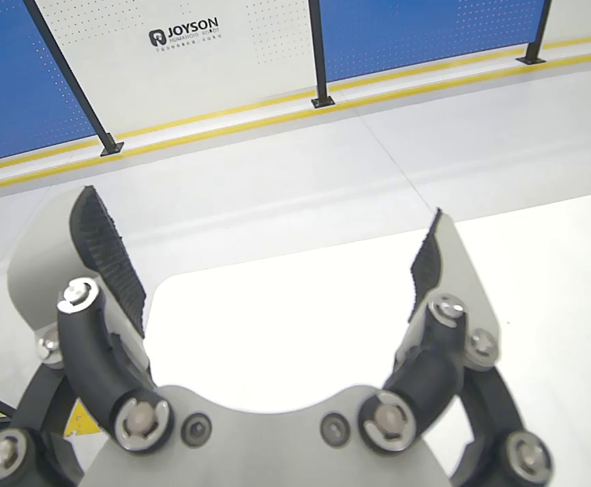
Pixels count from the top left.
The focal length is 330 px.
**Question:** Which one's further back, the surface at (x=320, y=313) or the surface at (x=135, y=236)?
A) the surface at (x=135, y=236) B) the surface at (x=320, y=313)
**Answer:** A

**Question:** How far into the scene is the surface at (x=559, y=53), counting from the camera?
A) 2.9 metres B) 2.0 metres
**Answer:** B

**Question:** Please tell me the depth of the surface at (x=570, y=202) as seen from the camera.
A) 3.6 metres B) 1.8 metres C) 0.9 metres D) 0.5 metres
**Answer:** D

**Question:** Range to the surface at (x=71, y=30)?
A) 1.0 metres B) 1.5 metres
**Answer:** B

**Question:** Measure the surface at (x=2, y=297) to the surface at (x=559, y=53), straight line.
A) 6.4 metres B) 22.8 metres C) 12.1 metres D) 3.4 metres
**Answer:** D

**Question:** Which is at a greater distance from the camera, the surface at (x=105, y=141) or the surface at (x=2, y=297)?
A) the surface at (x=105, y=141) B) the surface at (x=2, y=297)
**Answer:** A

